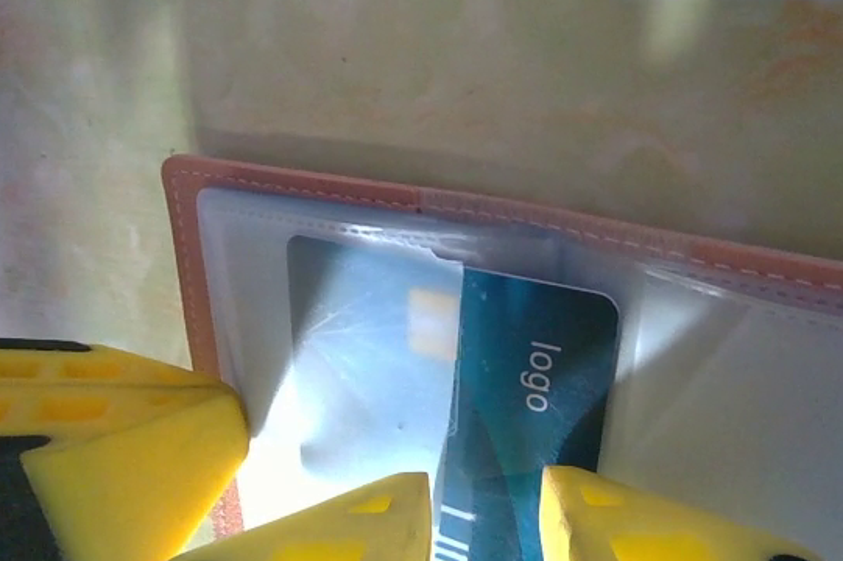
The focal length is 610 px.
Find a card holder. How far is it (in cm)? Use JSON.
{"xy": [792, 388], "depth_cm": 8.1}
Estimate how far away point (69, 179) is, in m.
0.15
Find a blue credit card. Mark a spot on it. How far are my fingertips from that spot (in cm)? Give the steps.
Where the fingertips would meet: pixel (487, 498), depth ≈ 9.3 cm
Blue credit card: pixel (536, 342), depth ≈ 9.2 cm
Forward = object depth − fingertip depth = 9.2 − 9.3 = -0.1 cm
Right of the fingertips ≈ 0.7 cm
Down from the fingertips ≈ -2.4 cm
Distance = √(forward² + right² + down²) = √((-0.1)² + 0.7² + (-2.4)²) = 2.5 cm
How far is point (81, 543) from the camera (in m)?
0.09
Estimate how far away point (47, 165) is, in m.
0.15
